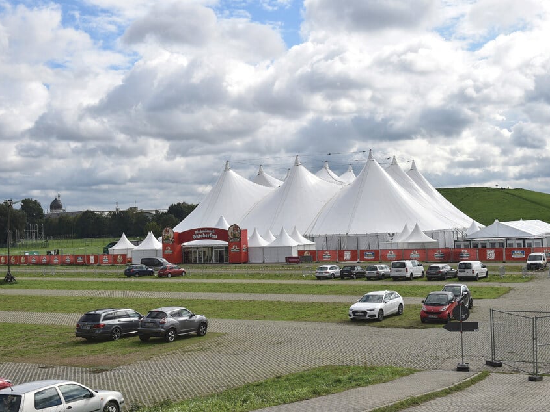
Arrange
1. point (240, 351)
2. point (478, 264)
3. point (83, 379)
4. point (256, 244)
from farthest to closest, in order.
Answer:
point (256, 244) → point (478, 264) → point (240, 351) → point (83, 379)

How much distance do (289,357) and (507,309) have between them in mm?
14172

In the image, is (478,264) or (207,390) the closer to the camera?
(207,390)

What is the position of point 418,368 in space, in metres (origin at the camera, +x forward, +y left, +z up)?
(17.16, -4.15, -4.69)

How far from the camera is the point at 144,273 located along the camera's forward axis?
197ft

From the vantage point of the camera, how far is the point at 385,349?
20.1m

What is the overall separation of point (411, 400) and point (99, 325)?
587 inches

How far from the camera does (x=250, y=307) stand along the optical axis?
3281 centimetres

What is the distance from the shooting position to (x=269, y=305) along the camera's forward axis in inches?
1314

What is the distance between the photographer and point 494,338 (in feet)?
62.7

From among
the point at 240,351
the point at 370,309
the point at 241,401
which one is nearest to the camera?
the point at 241,401

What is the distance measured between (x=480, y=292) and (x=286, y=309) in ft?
41.6

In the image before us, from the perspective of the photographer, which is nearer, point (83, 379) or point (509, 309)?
point (83, 379)

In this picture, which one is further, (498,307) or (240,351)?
(498,307)

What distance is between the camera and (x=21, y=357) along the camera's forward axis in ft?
67.6

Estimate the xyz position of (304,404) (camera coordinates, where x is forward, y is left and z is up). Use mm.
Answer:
(12823, -632, -4297)

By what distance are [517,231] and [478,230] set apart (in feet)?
22.0

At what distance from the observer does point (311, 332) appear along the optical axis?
24055 millimetres

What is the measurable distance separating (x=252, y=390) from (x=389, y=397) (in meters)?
3.48

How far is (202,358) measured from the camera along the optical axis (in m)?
19.7

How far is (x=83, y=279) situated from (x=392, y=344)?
4356 centimetres

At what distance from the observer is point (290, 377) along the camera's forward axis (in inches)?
634

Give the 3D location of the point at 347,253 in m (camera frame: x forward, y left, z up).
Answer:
(69.36, -8.51, -5.59)
